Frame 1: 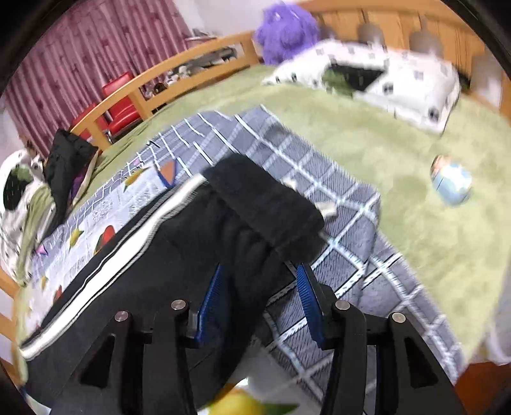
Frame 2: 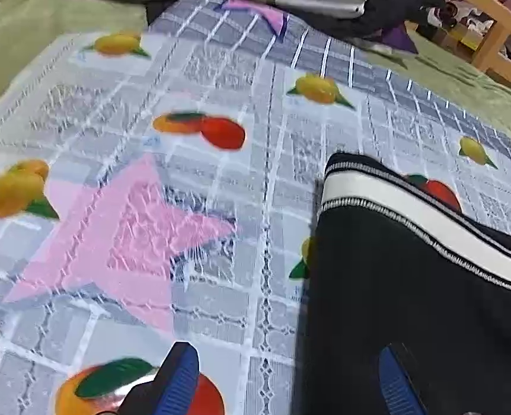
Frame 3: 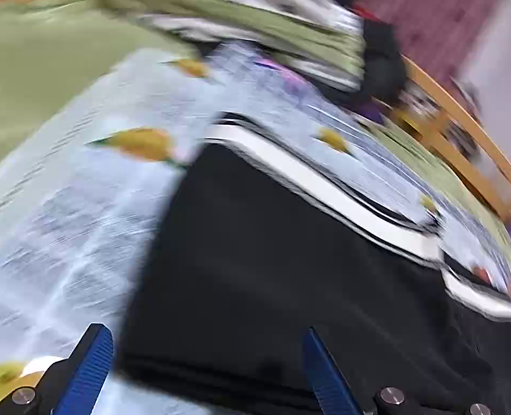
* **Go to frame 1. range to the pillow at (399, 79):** 293mm
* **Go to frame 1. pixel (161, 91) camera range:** 1345mm
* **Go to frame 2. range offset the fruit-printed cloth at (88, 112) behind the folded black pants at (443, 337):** 81mm
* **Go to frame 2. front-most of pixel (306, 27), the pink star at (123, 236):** the pink star at (123, 236)
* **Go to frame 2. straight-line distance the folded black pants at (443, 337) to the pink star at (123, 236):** 223mm
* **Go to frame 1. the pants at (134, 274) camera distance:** 194mm
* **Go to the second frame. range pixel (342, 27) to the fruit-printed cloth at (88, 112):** 477mm
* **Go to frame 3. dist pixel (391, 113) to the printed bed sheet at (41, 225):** 2079mm
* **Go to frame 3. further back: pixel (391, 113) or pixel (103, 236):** pixel (391, 113)
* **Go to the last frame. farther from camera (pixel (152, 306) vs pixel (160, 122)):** pixel (160, 122)
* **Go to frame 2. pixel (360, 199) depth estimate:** 264mm
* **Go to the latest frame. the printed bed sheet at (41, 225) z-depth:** 151mm
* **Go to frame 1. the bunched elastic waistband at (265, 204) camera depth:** 160mm
